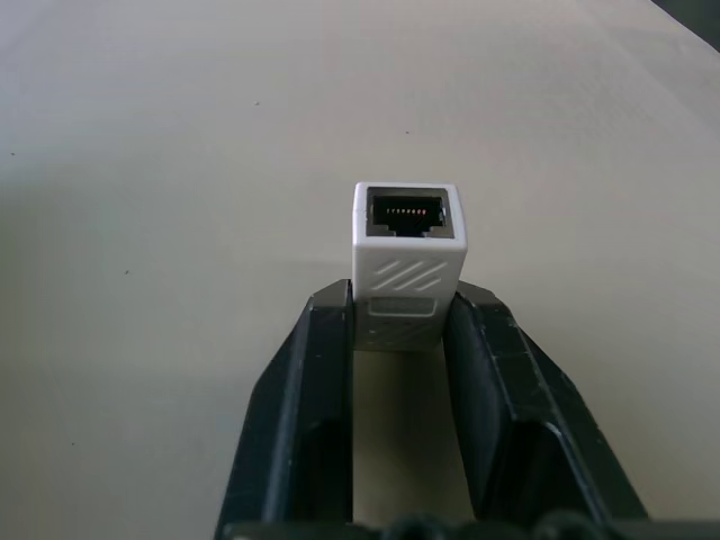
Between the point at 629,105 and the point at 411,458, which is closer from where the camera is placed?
the point at 411,458

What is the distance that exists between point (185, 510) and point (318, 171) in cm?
10.2

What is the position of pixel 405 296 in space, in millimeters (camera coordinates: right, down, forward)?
(9, 5, 87)

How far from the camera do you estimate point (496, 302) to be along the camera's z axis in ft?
0.273

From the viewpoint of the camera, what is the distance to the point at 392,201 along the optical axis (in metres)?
0.087

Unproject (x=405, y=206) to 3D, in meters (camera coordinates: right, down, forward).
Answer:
(0.009, -0.013, 0.087)

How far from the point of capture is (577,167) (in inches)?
6.10

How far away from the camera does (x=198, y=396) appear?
9.5 centimetres

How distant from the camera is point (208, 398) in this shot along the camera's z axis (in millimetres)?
95

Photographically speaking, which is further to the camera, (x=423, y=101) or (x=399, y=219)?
(x=423, y=101)

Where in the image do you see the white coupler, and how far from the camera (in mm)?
(407,261), 81 mm

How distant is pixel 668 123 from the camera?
0.177 m

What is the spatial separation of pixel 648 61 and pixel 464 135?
0.119 metres

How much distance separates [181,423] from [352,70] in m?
0.156

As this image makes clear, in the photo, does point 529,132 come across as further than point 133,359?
Yes

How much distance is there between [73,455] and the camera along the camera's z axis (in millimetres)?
87

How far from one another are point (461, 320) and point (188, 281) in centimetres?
7.0

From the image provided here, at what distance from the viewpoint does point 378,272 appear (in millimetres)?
83
